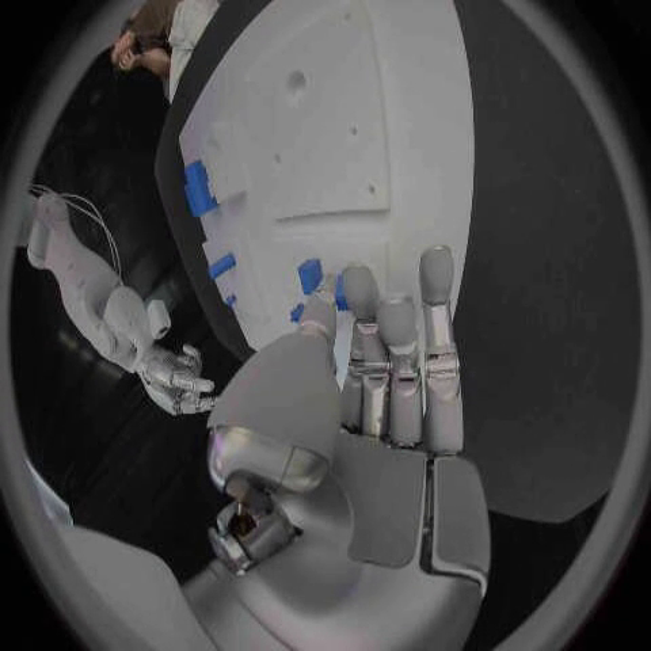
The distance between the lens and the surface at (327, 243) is 0.14 m.
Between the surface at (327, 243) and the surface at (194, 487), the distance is 0.92 m.
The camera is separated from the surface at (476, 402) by 0.13 m.
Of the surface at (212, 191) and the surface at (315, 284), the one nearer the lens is the surface at (315, 284).
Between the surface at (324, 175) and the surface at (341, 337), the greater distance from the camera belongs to the surface at (341, 337).
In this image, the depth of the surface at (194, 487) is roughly 0.54 m.
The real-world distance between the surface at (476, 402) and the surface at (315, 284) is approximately 0.17 m.
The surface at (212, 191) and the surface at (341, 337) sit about 0.22 m from each other.
